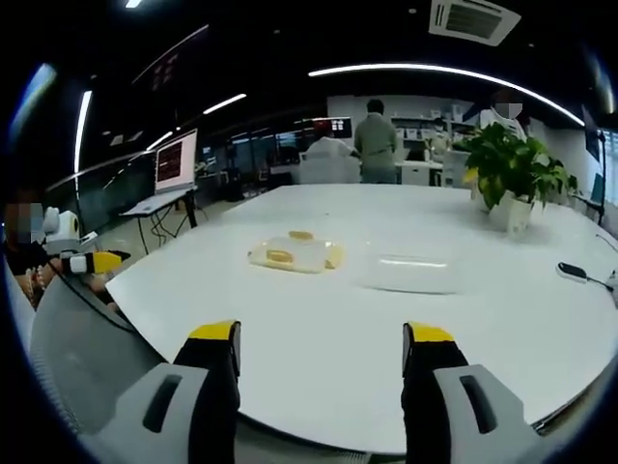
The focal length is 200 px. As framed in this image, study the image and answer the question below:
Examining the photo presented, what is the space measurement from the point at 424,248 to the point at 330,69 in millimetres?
4529

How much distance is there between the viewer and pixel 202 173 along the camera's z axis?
503.6 cm

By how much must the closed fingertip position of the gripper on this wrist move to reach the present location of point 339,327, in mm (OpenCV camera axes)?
(19, 65, 120)

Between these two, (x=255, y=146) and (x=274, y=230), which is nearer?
(x=274, y=230)

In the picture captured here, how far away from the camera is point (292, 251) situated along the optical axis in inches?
16.60

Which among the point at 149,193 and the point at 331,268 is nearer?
the point at 331,268

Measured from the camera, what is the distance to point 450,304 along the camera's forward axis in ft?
0.808

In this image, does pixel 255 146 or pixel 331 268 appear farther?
pixel 255 146

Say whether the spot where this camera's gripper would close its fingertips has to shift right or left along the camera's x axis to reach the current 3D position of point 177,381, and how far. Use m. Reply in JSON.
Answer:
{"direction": "left", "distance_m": 0.060}

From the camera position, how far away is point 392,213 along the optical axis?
640mm

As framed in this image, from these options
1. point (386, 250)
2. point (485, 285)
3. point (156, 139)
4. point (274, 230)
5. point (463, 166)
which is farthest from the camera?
point (156, 139)

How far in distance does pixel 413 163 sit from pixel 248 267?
2.977 meters

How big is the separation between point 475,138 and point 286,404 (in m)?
0.723

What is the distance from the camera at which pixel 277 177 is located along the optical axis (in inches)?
202.08

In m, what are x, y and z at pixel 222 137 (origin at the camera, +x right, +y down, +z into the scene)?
(-2.611, -2.731, 4.826)

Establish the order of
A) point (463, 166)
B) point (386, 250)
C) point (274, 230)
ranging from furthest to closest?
point (463, 166), point (274, 230), point (386, 250)

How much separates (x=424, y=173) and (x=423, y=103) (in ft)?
10.689

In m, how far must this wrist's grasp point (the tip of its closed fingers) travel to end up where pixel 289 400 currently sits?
0.120

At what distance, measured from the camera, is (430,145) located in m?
3.557

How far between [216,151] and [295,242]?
576.5 cm

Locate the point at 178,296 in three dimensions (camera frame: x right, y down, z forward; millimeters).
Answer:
(-267, 118, 318)

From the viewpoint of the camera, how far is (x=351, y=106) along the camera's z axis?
4601 millimetres

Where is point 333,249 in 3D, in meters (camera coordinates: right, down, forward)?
(0.038, 0.031, 0.435)

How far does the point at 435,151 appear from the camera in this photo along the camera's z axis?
11.273 ft

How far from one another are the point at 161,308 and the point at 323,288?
30.5 centimetres

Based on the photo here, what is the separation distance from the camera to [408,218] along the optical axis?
0.583 m

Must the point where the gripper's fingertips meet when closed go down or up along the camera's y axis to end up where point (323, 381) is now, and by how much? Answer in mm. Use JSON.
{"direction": "down", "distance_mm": 98}
